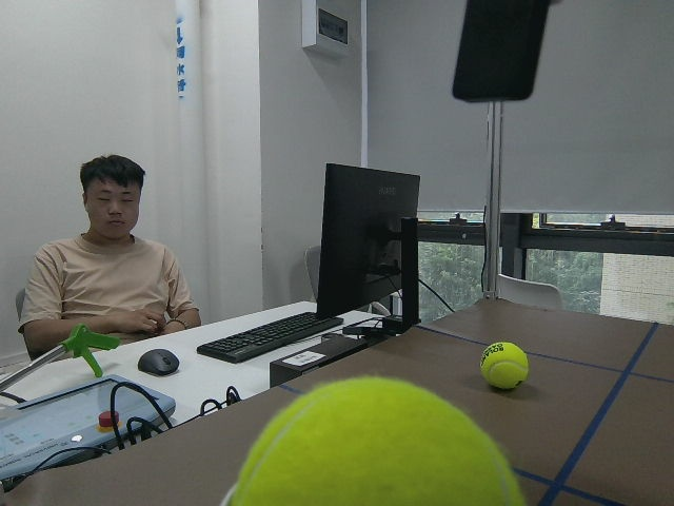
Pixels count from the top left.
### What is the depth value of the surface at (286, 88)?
The depth is 234.5 cm.

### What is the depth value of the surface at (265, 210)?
The depth is 228.6 cm.

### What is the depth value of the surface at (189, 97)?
The depth is 232.5 cm.

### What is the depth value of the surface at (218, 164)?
The depth is 238.4 cm.

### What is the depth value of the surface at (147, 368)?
The depth is 105.4 cm.

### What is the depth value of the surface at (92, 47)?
The depth is 211.8 cm.

